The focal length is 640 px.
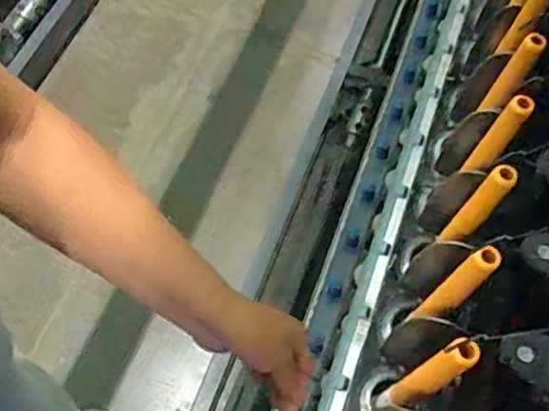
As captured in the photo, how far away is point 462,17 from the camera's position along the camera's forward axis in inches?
31.08

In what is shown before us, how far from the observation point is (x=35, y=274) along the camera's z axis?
1297 mm

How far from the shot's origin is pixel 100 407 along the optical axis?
3.993 feet

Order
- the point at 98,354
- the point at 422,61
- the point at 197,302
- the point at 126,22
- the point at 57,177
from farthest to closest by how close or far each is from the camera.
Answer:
the point at 126,22
the point at 98,354
the point at 422,61
the point at 197,302
the point at 57,177

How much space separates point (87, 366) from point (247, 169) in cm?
64.2

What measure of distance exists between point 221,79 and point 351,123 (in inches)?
15.63

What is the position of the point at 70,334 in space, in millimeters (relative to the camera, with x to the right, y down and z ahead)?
(-415, 264, 1274)

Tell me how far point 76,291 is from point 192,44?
737 millimetres

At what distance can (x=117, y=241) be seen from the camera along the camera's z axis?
1.452 feet

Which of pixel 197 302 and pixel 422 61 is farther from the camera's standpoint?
pixel 422 61

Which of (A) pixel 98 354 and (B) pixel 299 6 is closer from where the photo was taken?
(A) pixel 98 354

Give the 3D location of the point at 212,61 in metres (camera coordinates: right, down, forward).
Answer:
(-0.164, -0.384, 1.679)

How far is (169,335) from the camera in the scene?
4.372 feet

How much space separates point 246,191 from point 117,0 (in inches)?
24.40

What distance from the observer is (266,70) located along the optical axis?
1.649 meters

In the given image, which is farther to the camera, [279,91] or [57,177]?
[279,91]

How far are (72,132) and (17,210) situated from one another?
6.6 centimetres

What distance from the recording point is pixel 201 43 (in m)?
1.690

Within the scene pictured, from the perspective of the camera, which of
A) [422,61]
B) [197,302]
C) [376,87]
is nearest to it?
[197,302]

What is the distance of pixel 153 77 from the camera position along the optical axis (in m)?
1.674

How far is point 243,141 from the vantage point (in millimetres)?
1645

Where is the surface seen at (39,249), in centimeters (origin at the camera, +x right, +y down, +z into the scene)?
(-49.5, 9.3, 131.2)

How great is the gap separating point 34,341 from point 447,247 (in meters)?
0.981
